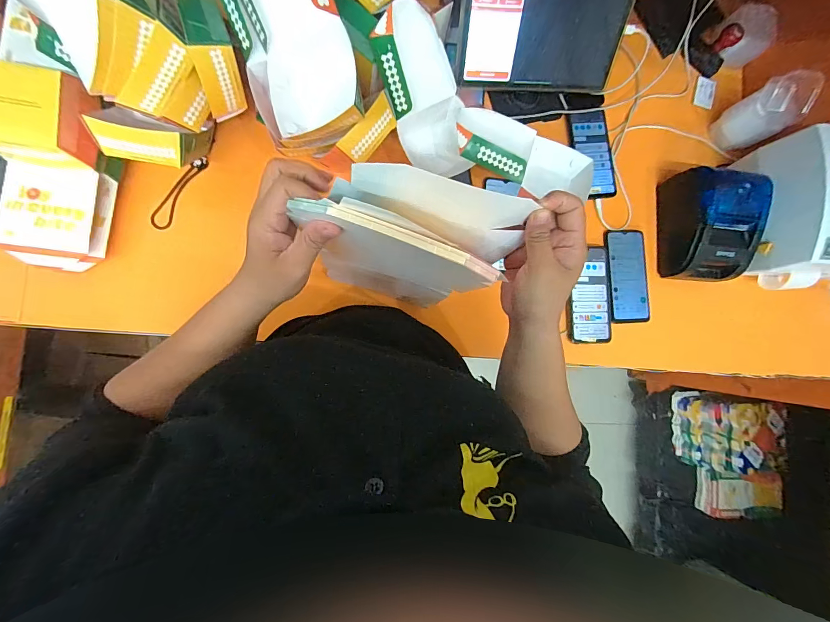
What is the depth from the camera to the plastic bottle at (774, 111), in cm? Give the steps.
Edge pixels: (710, 139), (824, 79)
Actual span across the view ≈ 23.3 cm
Span in pixels = sqrt((824 - 710)^2 + (139 - 79)^2) = 129 px
Focal length ≈ 360 px
Distance from the camera = focal length * actual span / span in pixels = 360 * 23.3 / 129 = 65.0 cm
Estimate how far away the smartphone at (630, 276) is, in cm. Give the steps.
Edge pixels: (623, 230), (631, 323)
Actual span across the view ≈ 16.6 cm
Span in pixels = sqrt((631 - 623)^2 + (323 - 230)^2) = 93 px
Distance from the camera = focal length * actual span / span in pixels = 360 * 16.6 / 93 = 64.3 cm
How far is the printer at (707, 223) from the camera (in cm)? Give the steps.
Edge pixels: (656, 215), (769, 215)
Actual span across the view ≈ 19.5 cm
Span in pixels = 769 - 656 = 113 px
Distance from the camera = focal length * actual span / span in pixels = 360 * 19.5 / 113 = 62.1 cm
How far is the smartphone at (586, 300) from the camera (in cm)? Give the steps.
Edge pixels: (589, 247), (589, 344)
Actual span across the view ≈ 16.9 cm
Span in pixels = 344 - 247 = 97 px
Distance from the camera = focal length * actual span / span in pixels = 360 * 16.9 / 97 = 62.7 cm
